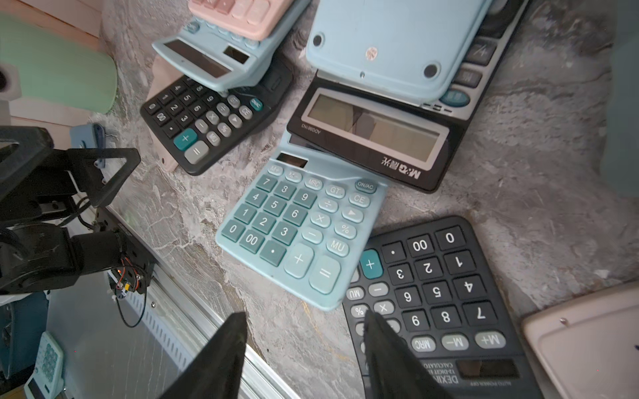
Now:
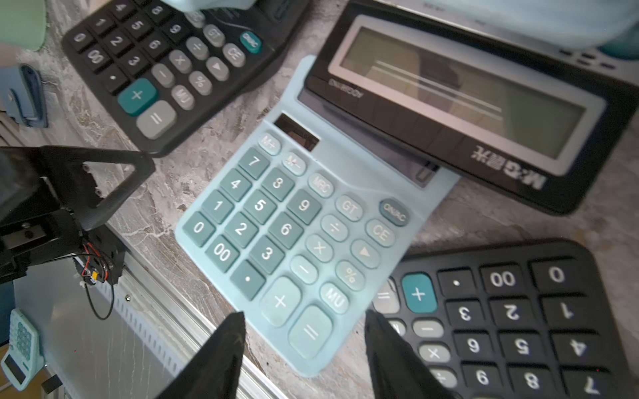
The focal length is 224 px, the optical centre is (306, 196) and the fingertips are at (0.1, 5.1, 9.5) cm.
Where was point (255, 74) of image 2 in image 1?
[259, 122]
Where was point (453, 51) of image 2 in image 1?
[369, 105]
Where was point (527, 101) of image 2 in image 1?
[410, 131]
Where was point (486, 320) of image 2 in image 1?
[414, 276]
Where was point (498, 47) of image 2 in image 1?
[392, 102]
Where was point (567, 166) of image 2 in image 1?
[431, 165]
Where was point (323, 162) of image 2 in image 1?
[312, 171]
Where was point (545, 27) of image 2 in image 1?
[410, 93]
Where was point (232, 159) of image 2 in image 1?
[252, 183]
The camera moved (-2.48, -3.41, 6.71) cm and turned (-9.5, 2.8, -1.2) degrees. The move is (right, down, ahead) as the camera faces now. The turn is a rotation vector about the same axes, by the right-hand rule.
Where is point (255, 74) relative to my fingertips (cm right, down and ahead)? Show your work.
Same point in image 1: (259, 122)
Lens distortion: small
With the camera's turn undone = (259, 122) rotated by (9.5, -2.8, 1.2) degrees = (246, 76)
Parallax in x = 246 − 255 = -9 px, too small to triangulate
Estimated depth ≈ 15.1 cm
Right of the camera ≈ -3.4 cm
Down from the camera ≈ -7.7 cm
Offset = (right, down, depth) − fingertips = (-3.4, -7.7, 15.1) − (0.1, 5.1, 9.5) = (-3.5, -12.8, 5.6) cm
Is that point where the fingertips would close? no
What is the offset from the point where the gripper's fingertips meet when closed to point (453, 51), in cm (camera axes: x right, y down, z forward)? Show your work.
Same point in image 1: (369, 105)
Lens distortion: small
With the camera's turn undone = (369, 105) rotated by (9.5, -2.8, 1.2) degrees = (365, 61)
Parallax in x = 365 − 453 = -88 px
Pixels from centre = 365 − 306 = 59 px
Depth = (focal length × move right − pixels from centre × move ahead) / parallax = (224 × (-2.48) − 59 × 6.71) / (-88) = (-555.52 − 395.89) / (-88) = -951.41 / (-88) = 10.8 cm
Right of the camera ≈ 7.1 cm
Down from the camera ≈ -6.6 cm
Offset = (right, down, depth) − fingertips = (7.1, -6.6, 10.8) − (0.1, 5.1, 9.5) = (7.0, -11.7, 1.3) cm
Is that point where the fingertips would close? no
